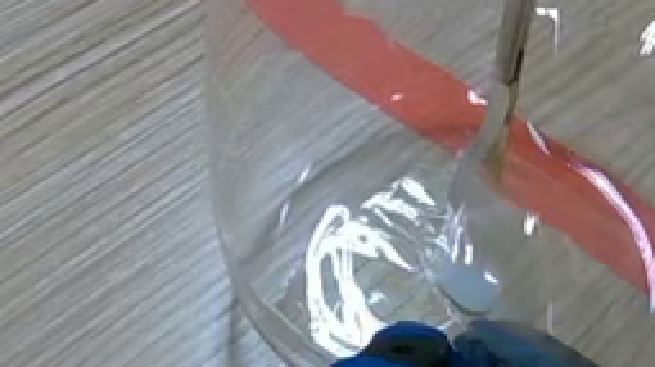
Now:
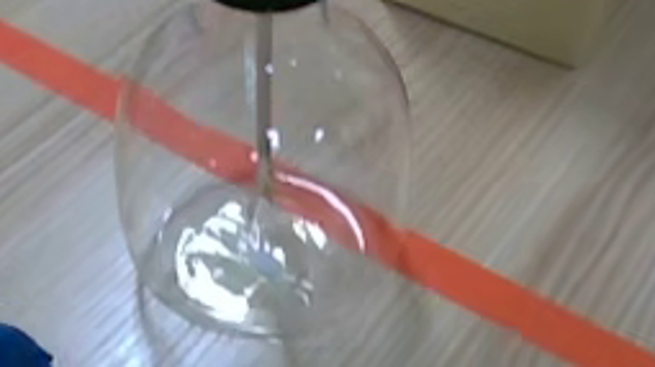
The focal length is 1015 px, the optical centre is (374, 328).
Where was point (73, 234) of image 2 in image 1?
[139, 191]
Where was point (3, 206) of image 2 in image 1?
[36, 129]
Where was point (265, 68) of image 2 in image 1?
out of view
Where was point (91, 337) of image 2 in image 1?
out of view
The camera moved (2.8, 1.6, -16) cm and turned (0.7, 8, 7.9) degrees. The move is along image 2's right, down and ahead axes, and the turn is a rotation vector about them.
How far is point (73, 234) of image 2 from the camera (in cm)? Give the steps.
In image 1: (139, 191)
Lens distortion: small
Corrected for the turn = (139, 191) rotated by (-0.7, -8, -7.9) degrees = (-32, 243)
Parallax in x = -32 - 73 = -105 px
Pixels from centre = -32 - 374 = -406 px
Depth = (focal length * move right - pixels from centre * move ahead) / parallax = (1015 * 2.8 - (-406) * (-16)) / (-105) = (2842 - 6496) / (-105) = -3654 / (-105) = 34.8 cm
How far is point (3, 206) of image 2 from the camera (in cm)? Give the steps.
In image 1: (36, 129)
Lens distortion: small
Corrected for the turn = (36, 129) rotated by (-0.7, -8, -7.9) degrees = (-154, 191)
Parallax in x = -154 - 3 = -157 px
Pixels from centre = -154 - 374 = -528 px
Depth = (focal length * move right - pixels from centre * move ahead) / parallax = (1015 * 2.8 - (-528) * (-16)) / (-157) = (2842 - 8448) / (-157) = -5606 / (-157) = 35.7 cm
